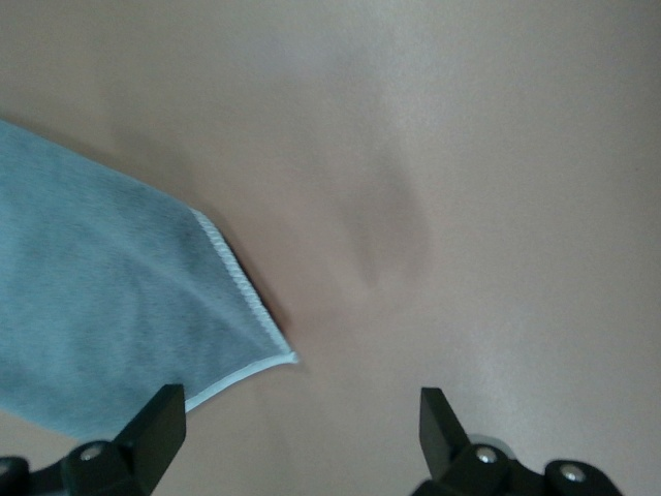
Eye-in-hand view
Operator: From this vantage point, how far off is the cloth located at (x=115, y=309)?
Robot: 25.7 cm
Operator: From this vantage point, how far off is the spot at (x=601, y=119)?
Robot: 20.9 cm
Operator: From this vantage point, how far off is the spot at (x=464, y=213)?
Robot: 22.4 cm
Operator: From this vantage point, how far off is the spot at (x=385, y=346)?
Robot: 23.9 cm
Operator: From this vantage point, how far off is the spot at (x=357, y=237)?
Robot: 23.4 cm
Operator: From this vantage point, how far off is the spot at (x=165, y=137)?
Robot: 24.4 cm
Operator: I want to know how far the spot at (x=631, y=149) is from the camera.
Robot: 20.9 cm
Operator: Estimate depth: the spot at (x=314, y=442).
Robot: 25.2 cm
